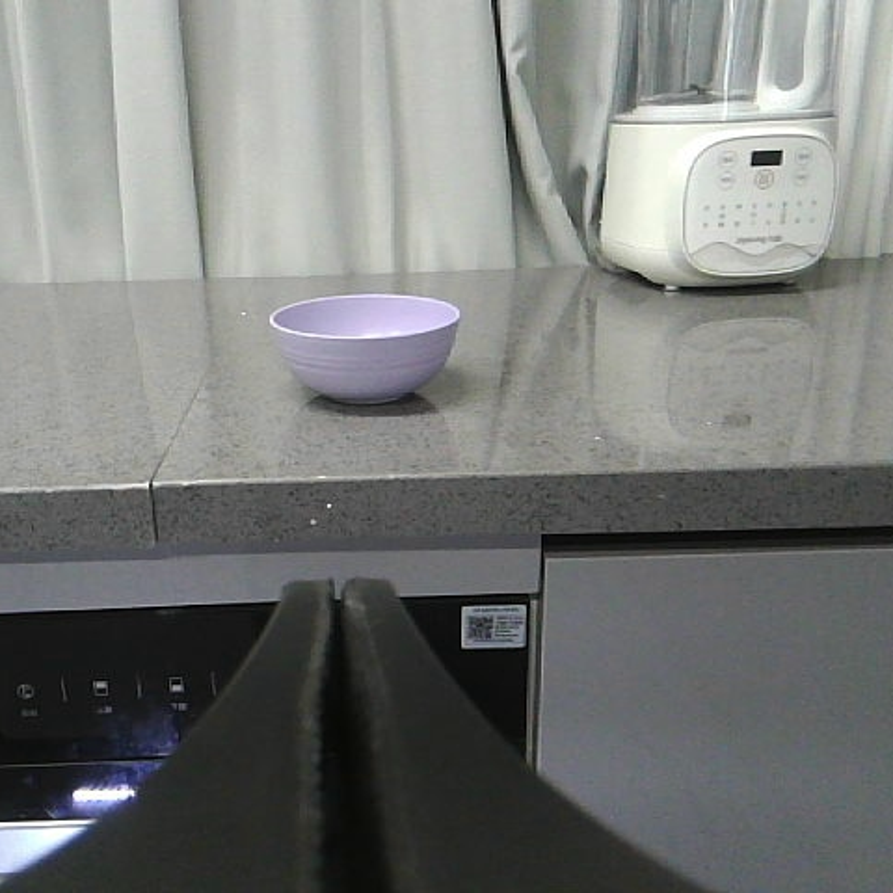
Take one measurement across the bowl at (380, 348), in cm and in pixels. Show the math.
True span ≈ 11.5 cm
Edges: (279, 348), (451, 348)
Span in the image = 451 − 279 = 172 px
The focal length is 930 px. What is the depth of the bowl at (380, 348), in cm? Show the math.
Distance from the camera = focal length × true span ÷ span in the image = 930 × 11.5 ÷ 172 = 62.2 cm
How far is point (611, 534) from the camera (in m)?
0.56
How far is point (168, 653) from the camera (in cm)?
58.2
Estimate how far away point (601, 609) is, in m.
0.56
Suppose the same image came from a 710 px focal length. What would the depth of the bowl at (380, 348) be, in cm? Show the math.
Distance from the camera = focal length × true span ÷ span in the image = 710 × 11.5 ÷ 172 = 47.5 cm
